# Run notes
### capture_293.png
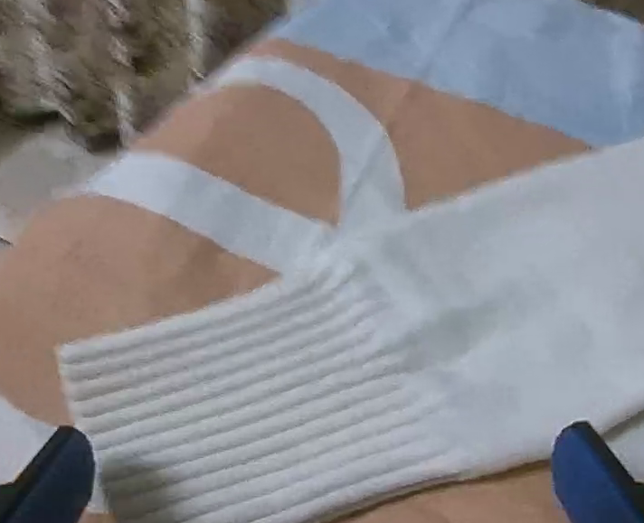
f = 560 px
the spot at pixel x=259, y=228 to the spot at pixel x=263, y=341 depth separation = 3.3 centimetres
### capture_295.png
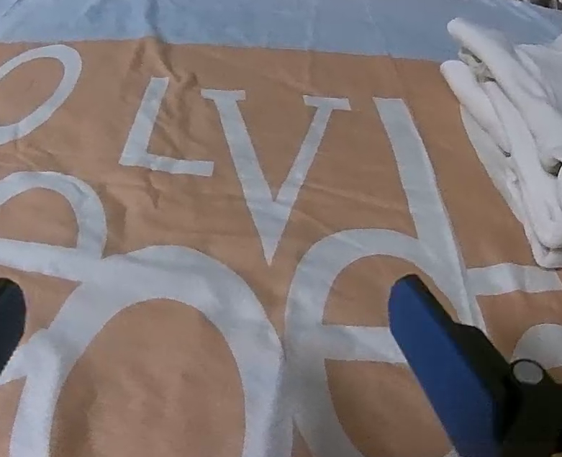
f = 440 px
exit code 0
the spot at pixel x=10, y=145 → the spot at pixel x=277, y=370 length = 24.0 centimetres
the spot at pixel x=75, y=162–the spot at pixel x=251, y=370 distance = 17.7 centimetres
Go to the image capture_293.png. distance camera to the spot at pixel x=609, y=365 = 15.1 centimetres
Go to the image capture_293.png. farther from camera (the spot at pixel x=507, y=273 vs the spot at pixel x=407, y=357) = the spot at pixel x=507, y=273
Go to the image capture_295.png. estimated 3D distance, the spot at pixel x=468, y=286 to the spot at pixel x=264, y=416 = 12.8 centimetres
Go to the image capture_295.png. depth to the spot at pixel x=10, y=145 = 27.1 centimetres
